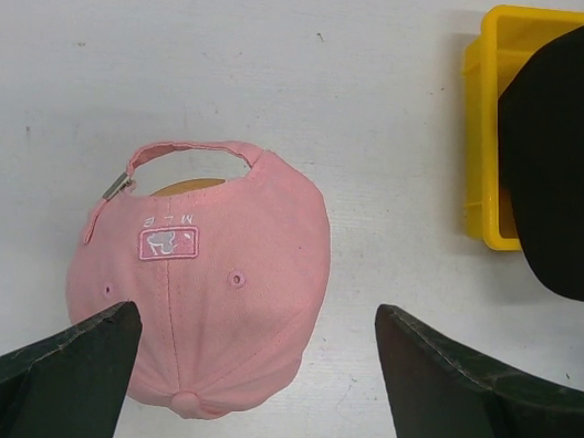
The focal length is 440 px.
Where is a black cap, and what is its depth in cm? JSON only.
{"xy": [565, 108], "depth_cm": 38.6}
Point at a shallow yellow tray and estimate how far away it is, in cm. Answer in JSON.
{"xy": [514, 31], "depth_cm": 46.2}
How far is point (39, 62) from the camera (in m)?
0.423
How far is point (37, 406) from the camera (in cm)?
8.7
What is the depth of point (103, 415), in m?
0.120
